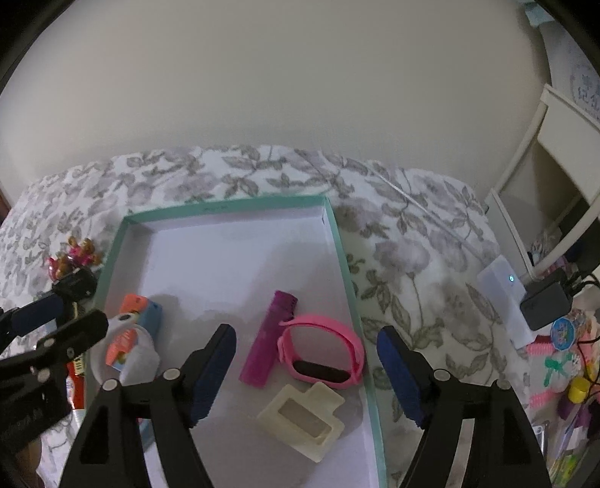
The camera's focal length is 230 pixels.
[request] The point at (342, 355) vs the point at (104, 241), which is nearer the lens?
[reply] the point at (342, 355)
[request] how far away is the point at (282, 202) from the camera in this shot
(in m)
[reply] 0.233 m
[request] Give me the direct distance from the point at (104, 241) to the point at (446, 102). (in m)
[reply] 0.523 m
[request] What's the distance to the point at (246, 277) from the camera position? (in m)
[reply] 0.204 m
